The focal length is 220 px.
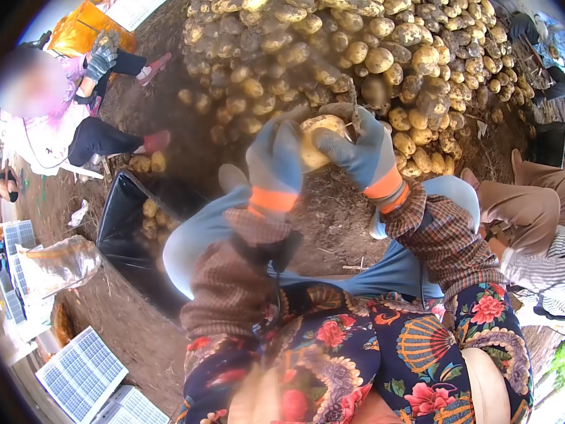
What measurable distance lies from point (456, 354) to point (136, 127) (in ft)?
4.169

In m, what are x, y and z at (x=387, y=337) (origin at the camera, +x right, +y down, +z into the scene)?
(0.125, 0.154, 0.209)

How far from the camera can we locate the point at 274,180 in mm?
259

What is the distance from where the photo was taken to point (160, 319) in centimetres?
89.5

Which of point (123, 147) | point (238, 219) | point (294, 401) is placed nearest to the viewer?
point (294, 401)

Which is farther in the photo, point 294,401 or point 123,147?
point 123,147

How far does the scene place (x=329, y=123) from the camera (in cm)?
24.3

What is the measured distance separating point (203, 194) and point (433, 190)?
748 millimetres

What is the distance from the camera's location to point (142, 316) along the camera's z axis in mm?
934

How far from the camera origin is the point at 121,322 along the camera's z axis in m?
1.019

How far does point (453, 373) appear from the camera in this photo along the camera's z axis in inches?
4.48

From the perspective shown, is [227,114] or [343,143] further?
[227,114]

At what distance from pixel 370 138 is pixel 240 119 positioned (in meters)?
0.623

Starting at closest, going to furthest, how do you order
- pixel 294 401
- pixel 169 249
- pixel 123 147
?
1. pixel 294 401
2. pixel 169 249
3. pixel 123 147

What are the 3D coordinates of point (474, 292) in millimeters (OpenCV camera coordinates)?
(257, 109, 190)

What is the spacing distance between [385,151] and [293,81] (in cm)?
56.8

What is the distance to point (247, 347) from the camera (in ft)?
0.830

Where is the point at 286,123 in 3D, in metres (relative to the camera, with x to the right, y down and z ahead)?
(0.004, -0.107, 0.247)

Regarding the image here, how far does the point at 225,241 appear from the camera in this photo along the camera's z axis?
323 millimetres

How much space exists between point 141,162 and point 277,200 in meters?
0.846

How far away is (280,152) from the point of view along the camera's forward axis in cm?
25.0

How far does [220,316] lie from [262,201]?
17.4 cm

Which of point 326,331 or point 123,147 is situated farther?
point 123,147
